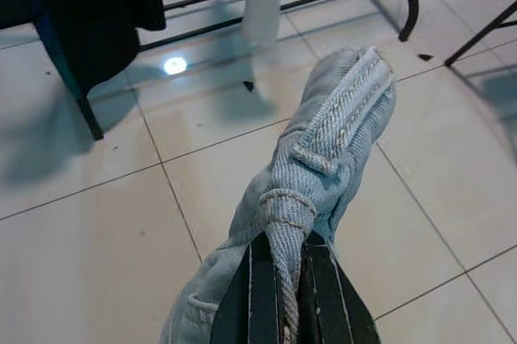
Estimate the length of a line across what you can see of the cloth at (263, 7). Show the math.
True size ≈ 7.3 cm
Edge pixels: (245, 6), (279, 9)
Size in the image = √((279 - 245)² + (9 - 6)²) = 34 px
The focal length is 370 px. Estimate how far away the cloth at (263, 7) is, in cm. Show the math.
Depth = focal length · true size / size in the image = 370 · 7.3 / 34 = 79.4 cm
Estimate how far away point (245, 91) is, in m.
1.066
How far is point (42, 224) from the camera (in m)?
0.861
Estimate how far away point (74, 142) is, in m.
0.960
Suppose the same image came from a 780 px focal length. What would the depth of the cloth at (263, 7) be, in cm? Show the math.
Depth = focal length · true size / size in the image = 780 · 7.3 / 34 = 167.5 cm
